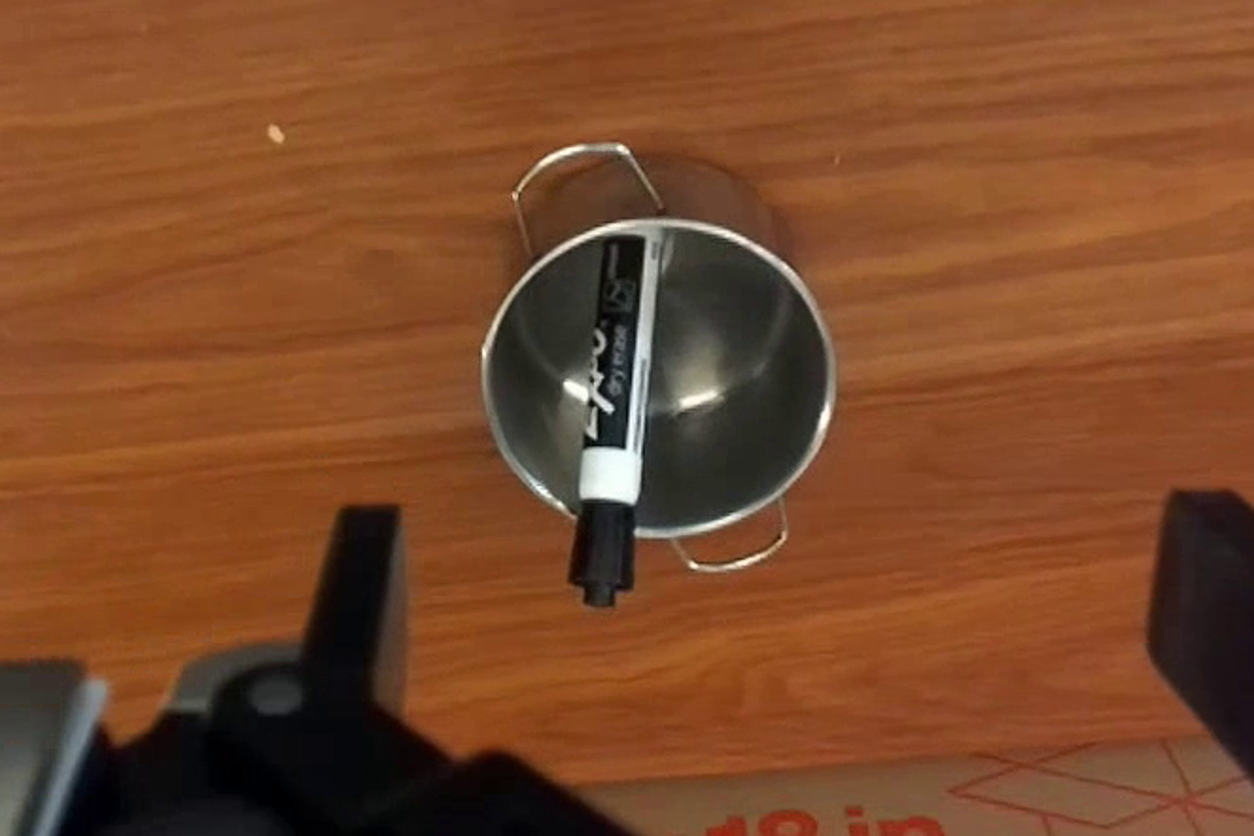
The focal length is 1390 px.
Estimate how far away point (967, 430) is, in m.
0.456
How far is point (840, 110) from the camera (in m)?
0.406
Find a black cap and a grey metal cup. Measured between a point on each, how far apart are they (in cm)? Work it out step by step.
Black cap: at (608, 521), depth ≈ 37.5 cm
Grey metal cup: at (742, 383), depth ≈ 44.5 cm
Gap in the image plane ≈ 6.0 cm
Depth gap = 44.5 - 37.5 = 7.0 cm
Total distance = sqrt(gap in the image plane^2 + depth gap^2) = sqrt(6.0^2 + 7.0^2) = 9.2 cm
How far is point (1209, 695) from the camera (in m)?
0.149
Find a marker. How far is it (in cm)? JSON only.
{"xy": [632, 250], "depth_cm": 37.8}
